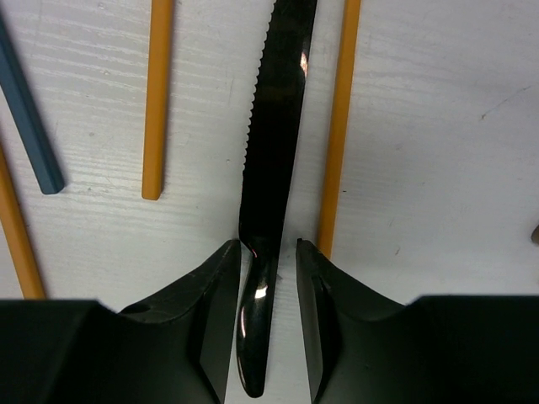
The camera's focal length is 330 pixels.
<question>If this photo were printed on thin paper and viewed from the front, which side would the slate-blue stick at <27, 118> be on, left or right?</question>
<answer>Left.</answer>
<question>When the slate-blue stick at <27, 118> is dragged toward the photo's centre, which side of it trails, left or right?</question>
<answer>Left.</answer>
